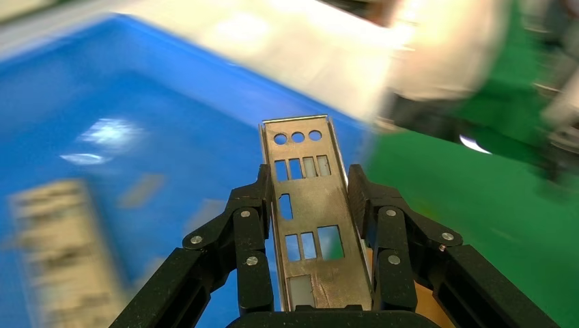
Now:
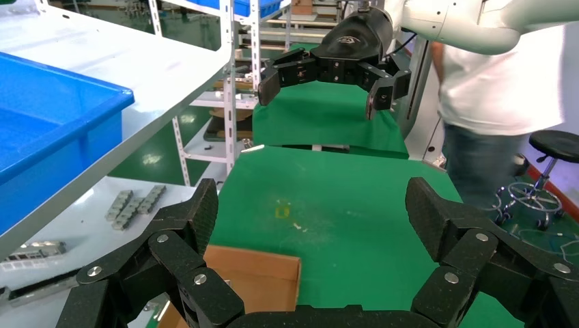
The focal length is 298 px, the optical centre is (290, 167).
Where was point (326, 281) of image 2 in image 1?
hidden
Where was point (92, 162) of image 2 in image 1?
hidden
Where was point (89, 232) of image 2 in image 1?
hidden
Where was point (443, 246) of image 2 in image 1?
on the gripper
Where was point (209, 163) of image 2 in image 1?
hidden
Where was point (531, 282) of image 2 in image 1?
on the gripper
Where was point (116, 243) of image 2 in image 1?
hidden
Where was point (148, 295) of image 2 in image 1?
on the gripper
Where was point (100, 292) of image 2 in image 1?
on the gripper
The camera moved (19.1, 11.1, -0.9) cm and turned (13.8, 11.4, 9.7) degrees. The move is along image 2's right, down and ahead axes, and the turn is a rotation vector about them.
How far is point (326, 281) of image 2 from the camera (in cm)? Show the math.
Same point in image 1: hidden, so can't triangulate
Depth by eye ≈ 53.6 cm
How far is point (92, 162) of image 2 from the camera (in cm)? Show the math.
Same point in image 1: hidden, so can't triangulate
Depth by eye ≈ 32.5 cm
